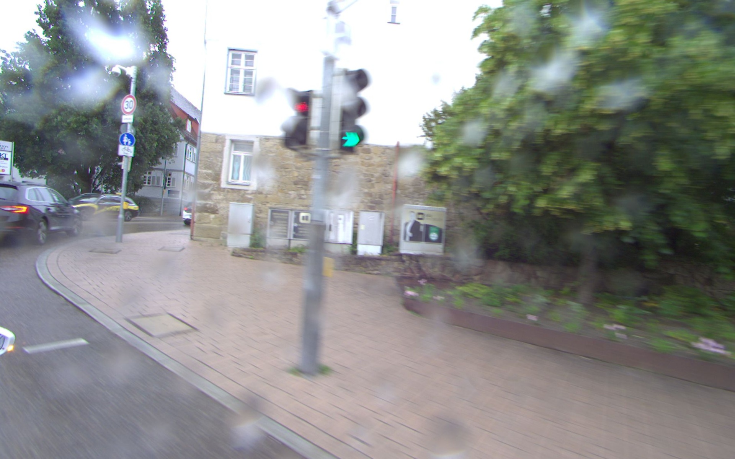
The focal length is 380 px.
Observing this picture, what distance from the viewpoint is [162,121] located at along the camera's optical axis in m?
29.3

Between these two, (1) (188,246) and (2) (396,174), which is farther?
(2) (396,174)

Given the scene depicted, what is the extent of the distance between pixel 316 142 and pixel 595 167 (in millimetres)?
3950

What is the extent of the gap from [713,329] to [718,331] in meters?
0.17

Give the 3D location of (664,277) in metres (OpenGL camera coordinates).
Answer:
(8.85, -1.08, -11.30)

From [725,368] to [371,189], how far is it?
1045cm

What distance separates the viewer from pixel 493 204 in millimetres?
6348

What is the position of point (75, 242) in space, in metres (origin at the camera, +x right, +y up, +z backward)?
(-8.13, -0.07, -10.47)

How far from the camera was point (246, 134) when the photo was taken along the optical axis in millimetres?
13254

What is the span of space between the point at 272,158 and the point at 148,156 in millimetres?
20899

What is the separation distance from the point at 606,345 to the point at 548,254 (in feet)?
21.1

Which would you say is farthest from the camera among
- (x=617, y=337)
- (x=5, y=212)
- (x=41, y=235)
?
(x=41, y=235)

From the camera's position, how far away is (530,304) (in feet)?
22.4

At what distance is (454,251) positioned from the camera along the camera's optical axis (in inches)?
496

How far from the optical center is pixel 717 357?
4.48m

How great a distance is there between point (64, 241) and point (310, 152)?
413 inches

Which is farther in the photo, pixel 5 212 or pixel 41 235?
pixel 41 235

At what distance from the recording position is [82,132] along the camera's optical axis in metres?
27.5

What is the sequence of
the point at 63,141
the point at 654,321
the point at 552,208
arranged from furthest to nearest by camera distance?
the point at 63,141
the point at 654,321
the point at 552,208

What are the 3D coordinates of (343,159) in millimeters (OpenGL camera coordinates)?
(-260, 788, -3833)

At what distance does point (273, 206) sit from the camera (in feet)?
43.6

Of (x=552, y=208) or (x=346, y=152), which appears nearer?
(x=346, y=152)

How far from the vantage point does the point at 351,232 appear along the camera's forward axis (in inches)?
495
